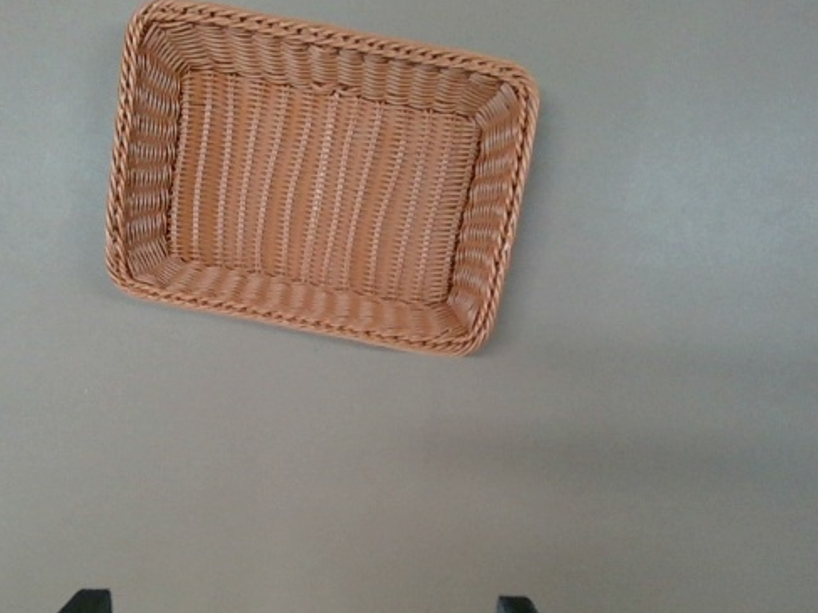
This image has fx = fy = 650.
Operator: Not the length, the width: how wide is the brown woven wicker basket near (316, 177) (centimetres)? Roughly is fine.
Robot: 34
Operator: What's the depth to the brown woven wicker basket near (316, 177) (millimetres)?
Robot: 597
